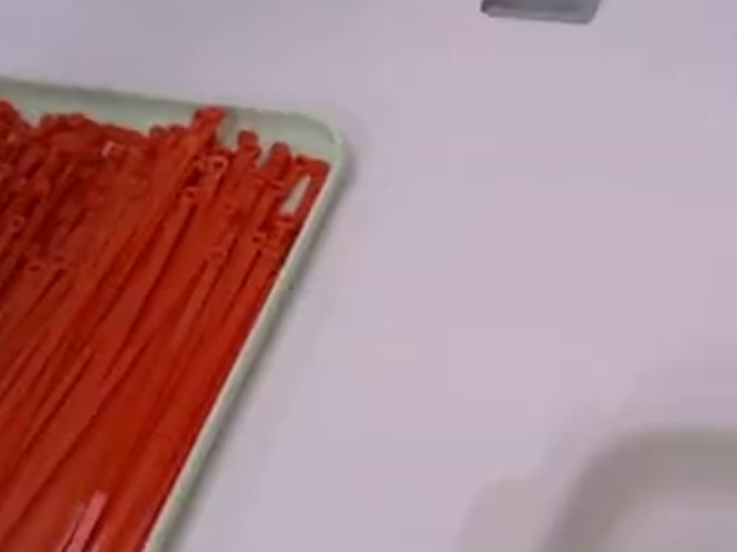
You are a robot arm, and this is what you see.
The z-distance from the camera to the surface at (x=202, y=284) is 426 millimeters.
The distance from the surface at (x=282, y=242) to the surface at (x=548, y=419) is 156 millimeters.
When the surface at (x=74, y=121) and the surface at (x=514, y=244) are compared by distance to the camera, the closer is the surface at (x=514, y=244).
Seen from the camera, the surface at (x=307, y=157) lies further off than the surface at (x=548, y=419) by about 114 millimeters.
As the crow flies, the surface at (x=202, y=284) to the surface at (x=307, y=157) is 86 millimeters.
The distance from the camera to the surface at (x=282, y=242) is 427 millimeters.
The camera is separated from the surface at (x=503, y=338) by 375 millimeters.
